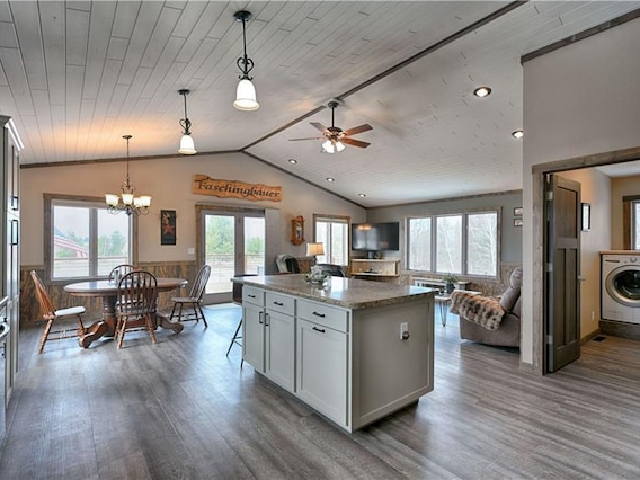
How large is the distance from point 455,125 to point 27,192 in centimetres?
657

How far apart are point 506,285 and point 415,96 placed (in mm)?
4654

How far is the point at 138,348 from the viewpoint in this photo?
14.6 feet

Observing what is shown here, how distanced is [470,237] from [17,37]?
800 cm

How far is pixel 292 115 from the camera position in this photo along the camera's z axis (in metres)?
5.50

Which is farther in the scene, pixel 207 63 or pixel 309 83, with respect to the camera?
pixel 309 83

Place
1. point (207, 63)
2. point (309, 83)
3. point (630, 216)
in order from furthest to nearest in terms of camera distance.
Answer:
1. point (630, 216)
2. point (309, 83)
3. point (207, 63)

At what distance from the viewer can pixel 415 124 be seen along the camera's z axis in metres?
5.38

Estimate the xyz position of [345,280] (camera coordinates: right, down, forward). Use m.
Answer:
(0.25, 0.40, 3.61)

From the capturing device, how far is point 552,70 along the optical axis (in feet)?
11.2

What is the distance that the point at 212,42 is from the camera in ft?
9.13

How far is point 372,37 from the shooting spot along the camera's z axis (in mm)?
3186

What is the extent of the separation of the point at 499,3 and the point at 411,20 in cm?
68

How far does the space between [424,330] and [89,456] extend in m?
2.41

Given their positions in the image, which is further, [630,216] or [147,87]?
[630,216]

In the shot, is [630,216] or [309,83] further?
[630,216]

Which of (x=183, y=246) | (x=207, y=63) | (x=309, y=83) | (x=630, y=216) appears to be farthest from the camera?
(x=183, y=246)

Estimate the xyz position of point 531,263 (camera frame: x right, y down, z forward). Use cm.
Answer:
(210, 23, 363)

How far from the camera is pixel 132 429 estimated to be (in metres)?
2.55

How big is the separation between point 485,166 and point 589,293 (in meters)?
2.59

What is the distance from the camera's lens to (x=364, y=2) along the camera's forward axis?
259 cm

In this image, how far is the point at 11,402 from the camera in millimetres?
2920

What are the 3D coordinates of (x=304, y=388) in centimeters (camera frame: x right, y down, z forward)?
(-12, 114, 282)
